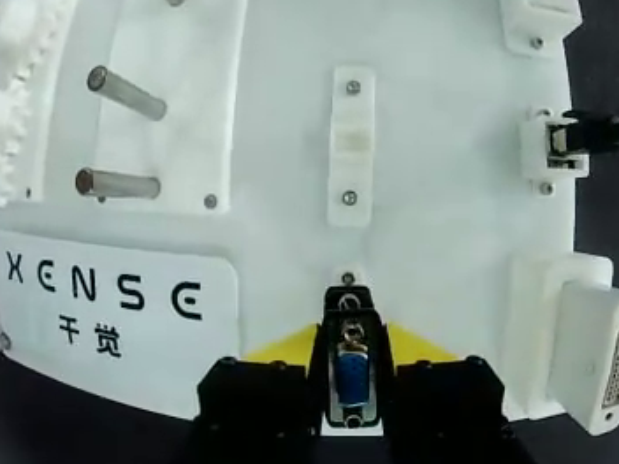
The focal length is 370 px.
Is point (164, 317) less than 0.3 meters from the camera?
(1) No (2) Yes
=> 2
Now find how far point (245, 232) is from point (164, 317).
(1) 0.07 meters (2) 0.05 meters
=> 2
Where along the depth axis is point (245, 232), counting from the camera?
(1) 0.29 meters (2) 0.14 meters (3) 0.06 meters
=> 2
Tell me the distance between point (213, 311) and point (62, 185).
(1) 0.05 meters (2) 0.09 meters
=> 2
